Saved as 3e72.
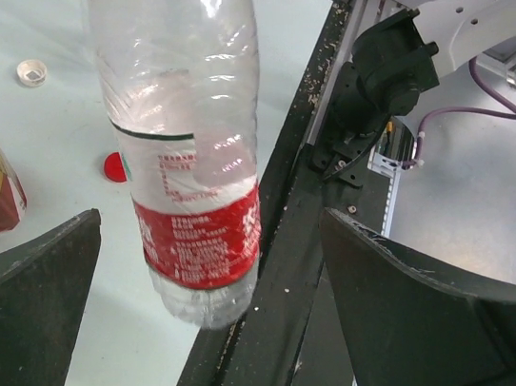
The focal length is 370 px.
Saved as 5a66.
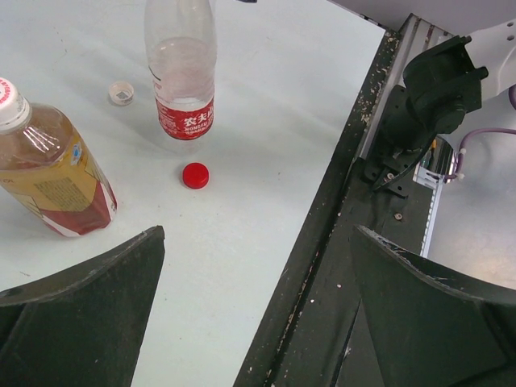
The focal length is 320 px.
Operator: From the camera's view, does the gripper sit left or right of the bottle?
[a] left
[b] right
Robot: b
